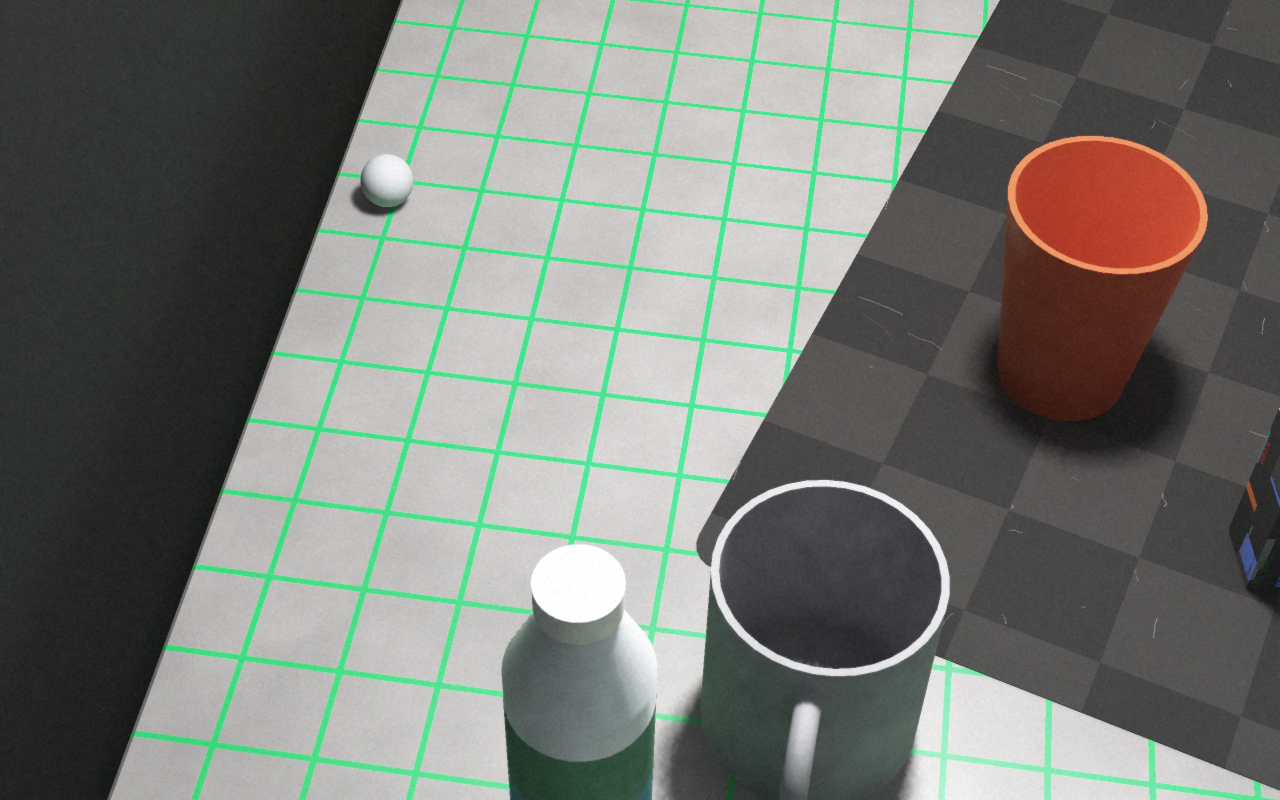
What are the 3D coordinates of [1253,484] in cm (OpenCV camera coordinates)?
(25.6, 3.5, 81.1)

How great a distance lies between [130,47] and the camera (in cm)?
82.8

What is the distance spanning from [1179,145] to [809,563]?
0.370 metres

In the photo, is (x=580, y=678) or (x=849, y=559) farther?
(x=849, y=559)

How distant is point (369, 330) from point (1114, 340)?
1.116ft

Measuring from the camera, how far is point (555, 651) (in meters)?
0.628

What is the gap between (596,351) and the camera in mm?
906

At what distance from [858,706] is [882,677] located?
0.018m

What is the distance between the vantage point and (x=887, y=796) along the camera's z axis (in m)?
0.758

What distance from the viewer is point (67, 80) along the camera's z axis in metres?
0.766

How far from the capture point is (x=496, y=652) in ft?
2.618

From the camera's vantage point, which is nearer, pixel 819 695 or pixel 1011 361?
pixel 819 695

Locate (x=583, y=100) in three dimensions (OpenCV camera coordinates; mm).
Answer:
(-30, -157, 1020)

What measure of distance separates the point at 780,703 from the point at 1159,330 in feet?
1.067

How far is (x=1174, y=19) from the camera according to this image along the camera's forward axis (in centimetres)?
107.1

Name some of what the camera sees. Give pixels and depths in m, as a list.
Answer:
- cup (1077,306): 0.814 m

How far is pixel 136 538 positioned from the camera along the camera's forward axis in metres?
0.915

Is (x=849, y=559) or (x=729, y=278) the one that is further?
(x=729, y=278)
